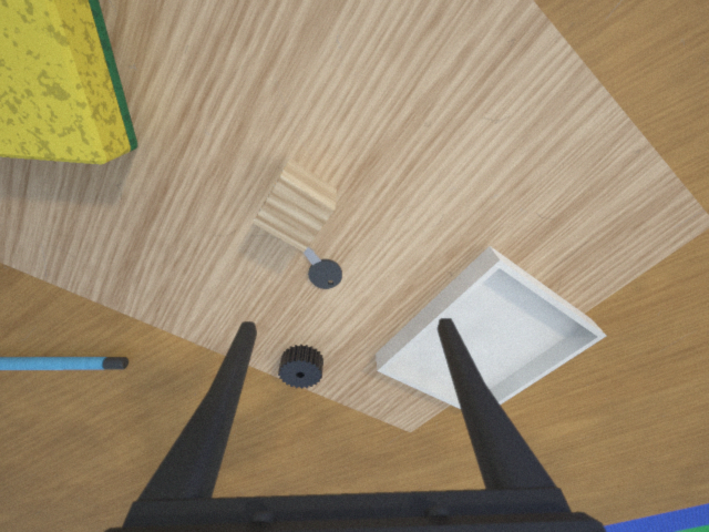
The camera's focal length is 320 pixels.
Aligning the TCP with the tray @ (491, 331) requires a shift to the right.
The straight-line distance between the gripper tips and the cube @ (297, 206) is 0.07 m.
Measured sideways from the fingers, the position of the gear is 0.03 m to the left.
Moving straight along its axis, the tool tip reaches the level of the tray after 0.08 m.
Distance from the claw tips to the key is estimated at 0.09 m.
